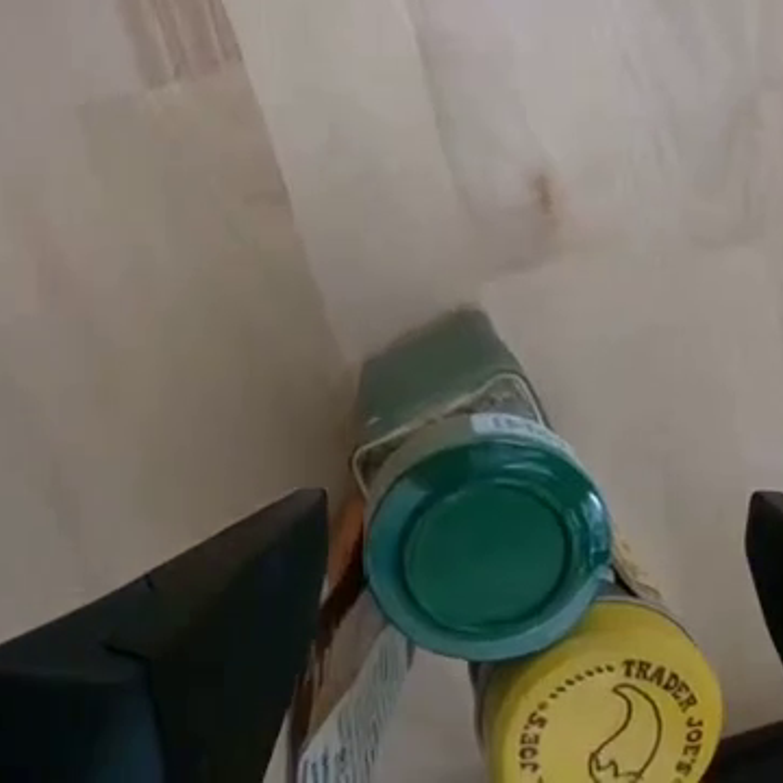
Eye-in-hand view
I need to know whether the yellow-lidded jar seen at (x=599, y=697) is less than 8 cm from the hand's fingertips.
yes
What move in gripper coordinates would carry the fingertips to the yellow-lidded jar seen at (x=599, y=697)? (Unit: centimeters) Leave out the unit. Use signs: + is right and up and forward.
1.3, -4.5, 0.9
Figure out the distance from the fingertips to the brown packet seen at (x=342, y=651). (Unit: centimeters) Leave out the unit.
6.4
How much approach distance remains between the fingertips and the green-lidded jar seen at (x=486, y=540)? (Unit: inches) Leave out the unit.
0.4
